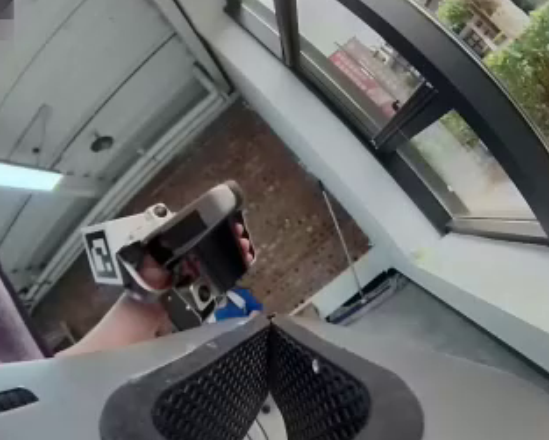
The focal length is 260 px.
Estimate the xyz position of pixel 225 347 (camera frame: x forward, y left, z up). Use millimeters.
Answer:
(88, 17, -45)

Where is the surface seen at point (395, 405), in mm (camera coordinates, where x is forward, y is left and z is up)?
(58, -31, -48)

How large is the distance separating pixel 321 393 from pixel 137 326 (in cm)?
27.0

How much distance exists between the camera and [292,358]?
0.095 m

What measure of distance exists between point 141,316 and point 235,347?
0.248m

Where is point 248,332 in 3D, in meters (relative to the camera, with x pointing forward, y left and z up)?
(0.099, 0.010, -0.043)

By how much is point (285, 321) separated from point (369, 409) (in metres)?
0.048

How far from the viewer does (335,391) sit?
7.7cm

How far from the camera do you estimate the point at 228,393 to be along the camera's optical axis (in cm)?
8.9

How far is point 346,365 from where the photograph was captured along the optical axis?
7.4cm

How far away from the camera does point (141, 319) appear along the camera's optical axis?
0.283 m

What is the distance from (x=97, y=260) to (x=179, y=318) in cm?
11.6

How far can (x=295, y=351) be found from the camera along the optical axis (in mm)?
92

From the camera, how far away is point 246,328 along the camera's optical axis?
101 millimetres

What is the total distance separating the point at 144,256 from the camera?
9.82 inches

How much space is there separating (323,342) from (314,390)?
1.7cm

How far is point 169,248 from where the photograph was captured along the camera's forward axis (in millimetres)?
239
